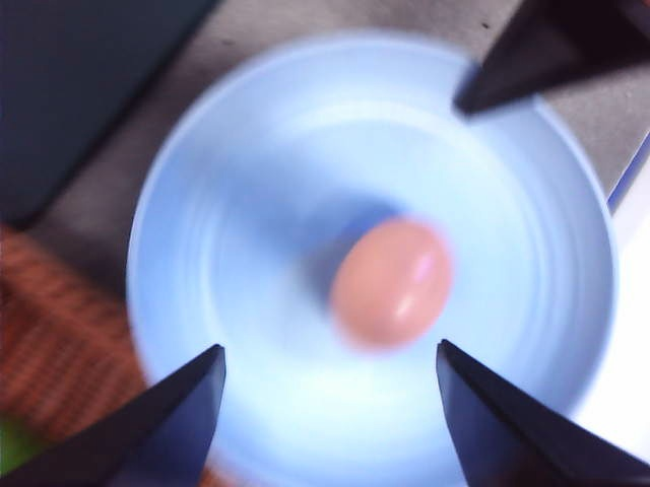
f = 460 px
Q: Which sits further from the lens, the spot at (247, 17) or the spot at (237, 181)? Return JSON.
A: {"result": "spot at (247, 17)"}
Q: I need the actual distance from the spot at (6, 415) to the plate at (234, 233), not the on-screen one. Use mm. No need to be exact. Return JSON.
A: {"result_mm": 150}
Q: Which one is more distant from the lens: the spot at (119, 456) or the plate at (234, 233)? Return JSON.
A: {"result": "plate at (234, 233)"}
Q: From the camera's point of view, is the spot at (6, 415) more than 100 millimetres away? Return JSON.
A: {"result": true}
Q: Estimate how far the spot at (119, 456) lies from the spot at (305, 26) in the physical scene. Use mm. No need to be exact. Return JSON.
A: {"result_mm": 285}
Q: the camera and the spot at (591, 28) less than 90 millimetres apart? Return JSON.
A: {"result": false}
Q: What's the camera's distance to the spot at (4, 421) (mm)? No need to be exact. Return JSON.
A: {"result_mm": 233}
